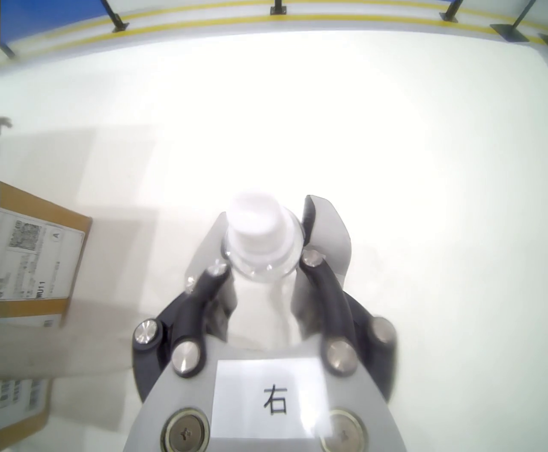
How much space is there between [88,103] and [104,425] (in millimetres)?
416

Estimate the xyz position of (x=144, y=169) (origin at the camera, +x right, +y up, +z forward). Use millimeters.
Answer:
(-158, 64, 258)

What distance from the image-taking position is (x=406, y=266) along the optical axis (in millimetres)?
204

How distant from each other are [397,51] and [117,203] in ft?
1.480

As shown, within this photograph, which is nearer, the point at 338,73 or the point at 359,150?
the point at 359,150

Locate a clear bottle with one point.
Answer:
(257, 224)

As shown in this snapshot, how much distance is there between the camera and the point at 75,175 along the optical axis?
0.264 meters

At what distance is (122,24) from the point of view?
176.7cm

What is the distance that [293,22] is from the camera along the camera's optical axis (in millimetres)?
1586

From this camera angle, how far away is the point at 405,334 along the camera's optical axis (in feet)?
0.610

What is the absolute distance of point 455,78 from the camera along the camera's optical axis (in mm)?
272

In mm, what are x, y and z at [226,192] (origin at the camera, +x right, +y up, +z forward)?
(-49, 31, 241)

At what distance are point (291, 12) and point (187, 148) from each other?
7.032 feet

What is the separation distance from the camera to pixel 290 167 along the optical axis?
245mm

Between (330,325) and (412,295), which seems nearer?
(330,325)

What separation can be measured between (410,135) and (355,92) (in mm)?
93

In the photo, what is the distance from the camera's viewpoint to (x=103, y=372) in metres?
0.192

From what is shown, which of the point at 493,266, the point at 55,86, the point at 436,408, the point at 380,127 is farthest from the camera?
the point at 55,86
